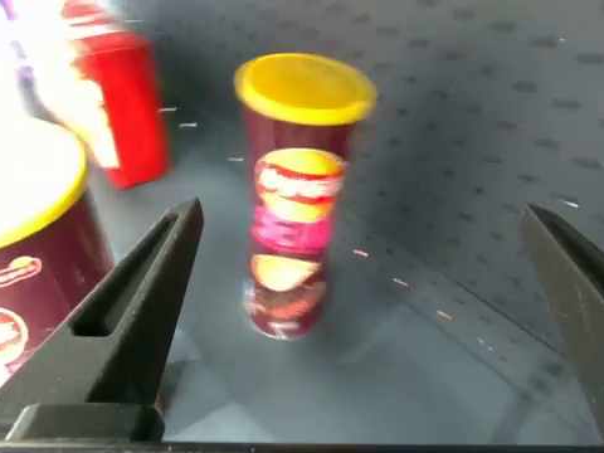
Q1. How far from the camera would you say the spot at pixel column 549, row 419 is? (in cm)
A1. 29.5

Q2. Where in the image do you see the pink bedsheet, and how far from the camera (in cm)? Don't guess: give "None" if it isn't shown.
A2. None

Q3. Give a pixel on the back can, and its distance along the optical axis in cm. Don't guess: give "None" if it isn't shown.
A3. column 296, row 200, 23.4 cm

